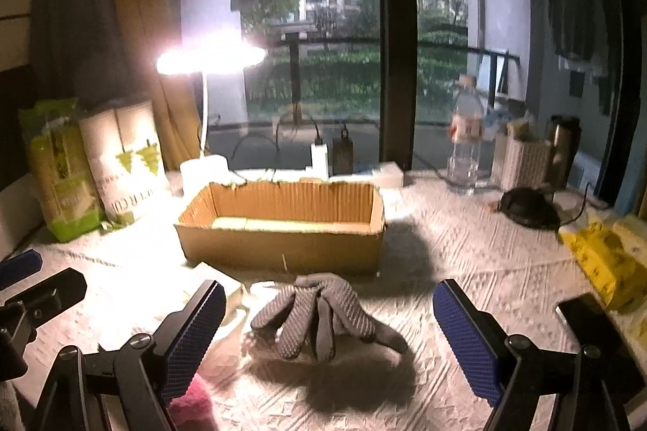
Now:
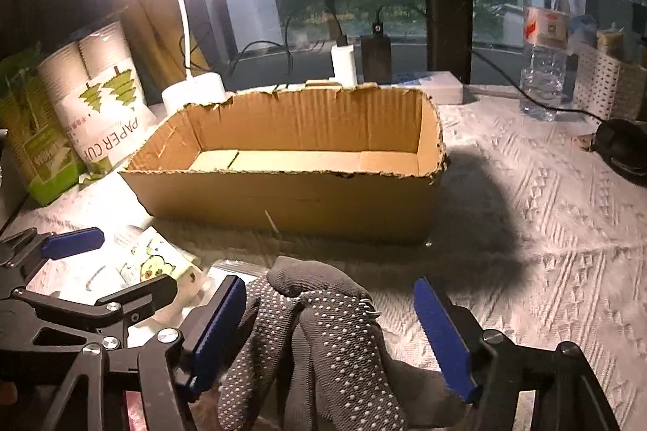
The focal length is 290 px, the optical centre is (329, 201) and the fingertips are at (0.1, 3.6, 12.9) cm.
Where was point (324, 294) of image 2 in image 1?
[332, 283]
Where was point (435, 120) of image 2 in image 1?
[381, 204]
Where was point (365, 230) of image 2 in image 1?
[341, 266]
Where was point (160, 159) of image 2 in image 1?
[194, 219]
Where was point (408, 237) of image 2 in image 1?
[365, 269]
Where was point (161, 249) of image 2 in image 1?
[215, 276]
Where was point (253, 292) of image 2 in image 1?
[289, 291]
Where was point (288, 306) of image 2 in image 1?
[313, 292]
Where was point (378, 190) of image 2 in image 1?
[350, 241]
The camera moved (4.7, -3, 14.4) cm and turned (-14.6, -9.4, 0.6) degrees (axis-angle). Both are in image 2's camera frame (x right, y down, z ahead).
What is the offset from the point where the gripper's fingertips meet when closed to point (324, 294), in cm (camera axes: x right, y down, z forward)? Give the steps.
Same point in image 1: (332, 283)
Lens distortion: small
With the camera's turn undone = (332, 283) rotated by (14.6, 9.4, -0.6) degrees = (380, 207)
Disparity in y = 207 − 294 = -87 px
Pixels from centre = 207 − 201 = 6 px
Depth = (focal length × move down − pixels from centre × move ahead) ÷ disparity = (290 × (-3) − 6 × 14.4) ÷ (-87) = (-870 − 86.4) ÷ (-87) = -956.4 ÷ (-87) = 11.0 cm
Right of the camera ≈ -0.2 cm
Down from the camera ≈ 3.7 cm
Offset = (right, down, depth) − fingertips = (-0.2, 3.7, 11.0) − (0.1, 3.6, 12.9) = (-0.3, 0.1, -1.9) cm
Between the fingers? yes
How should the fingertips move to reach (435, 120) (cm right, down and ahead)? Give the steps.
Same point in image 1: (381, 204)
Lens distortion: small
With the camera's turn undone = (381, 204) rotated by (14.6, 9.4, -0.6) degrees = (434, 126)
Disparity in y = 126 − 120 = 6 px, too small to triangulate
Estimated depth ≈ 19.3 cm
Right of the camera ≈ 7.7 cm
Down from the camera ≈ -5.8 cm
Offset = (right, down, depth) − fingertips = (7.7, -5.8, 19.3) − (0.1, 3.6, 12.9) = (7.6, -9.4, 6.4) cm
Between the fingers? no
